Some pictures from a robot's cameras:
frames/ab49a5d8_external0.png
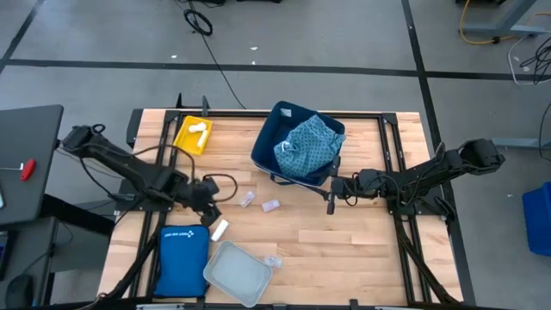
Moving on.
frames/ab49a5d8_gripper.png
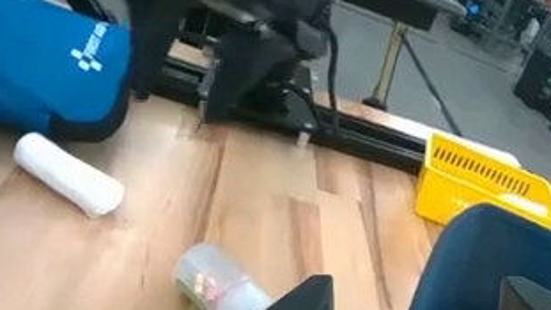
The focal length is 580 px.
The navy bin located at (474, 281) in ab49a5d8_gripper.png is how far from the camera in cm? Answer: 32.1 cm.
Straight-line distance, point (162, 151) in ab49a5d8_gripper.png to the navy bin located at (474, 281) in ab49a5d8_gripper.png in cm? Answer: 30.1 cm.
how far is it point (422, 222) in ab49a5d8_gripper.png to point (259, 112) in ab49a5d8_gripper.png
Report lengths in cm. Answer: 20.2 cm.
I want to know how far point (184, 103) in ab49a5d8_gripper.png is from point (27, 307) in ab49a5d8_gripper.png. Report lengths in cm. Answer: 31.9 cm.
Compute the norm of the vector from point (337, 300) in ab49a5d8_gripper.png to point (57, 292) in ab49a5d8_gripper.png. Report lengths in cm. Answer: 18.3 cm.
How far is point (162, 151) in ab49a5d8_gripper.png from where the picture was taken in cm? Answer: 52.2 cm.
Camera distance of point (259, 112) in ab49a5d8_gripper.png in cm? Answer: 61.2 cm.
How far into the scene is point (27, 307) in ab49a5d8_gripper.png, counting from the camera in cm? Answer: 33.3 cm.
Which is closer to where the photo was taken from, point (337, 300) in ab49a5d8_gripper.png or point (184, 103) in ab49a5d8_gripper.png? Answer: Point (337, 300) in ab49a5d8_gripper.png.
